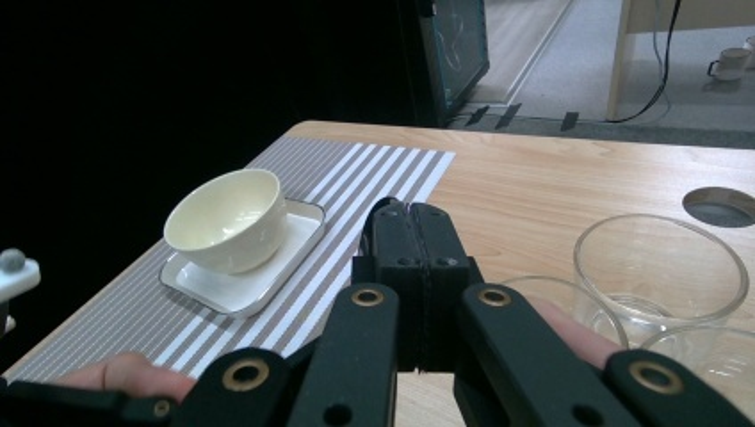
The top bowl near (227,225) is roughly 11 cm across.
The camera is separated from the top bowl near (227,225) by 44 cm.
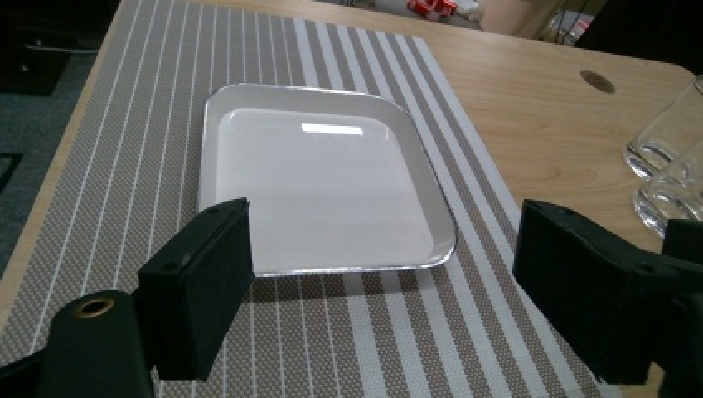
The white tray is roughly 15 cm across.
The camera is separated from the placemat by 20 cm.
